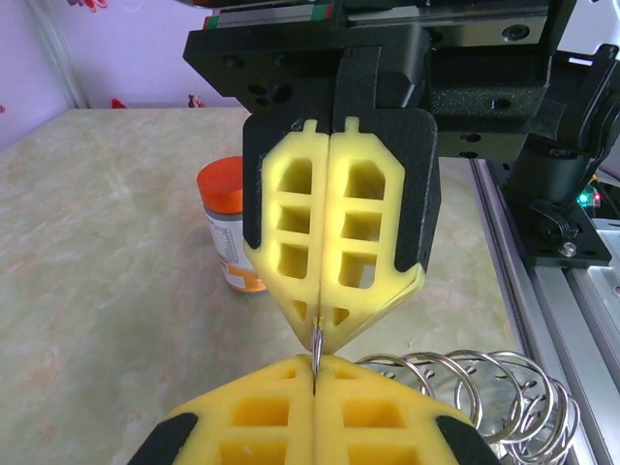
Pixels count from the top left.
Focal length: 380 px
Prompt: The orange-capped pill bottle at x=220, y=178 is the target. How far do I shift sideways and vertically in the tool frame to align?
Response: left: 2.8 inches, down: 1.1 inches

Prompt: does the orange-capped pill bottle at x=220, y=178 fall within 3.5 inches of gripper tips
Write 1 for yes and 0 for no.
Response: 0

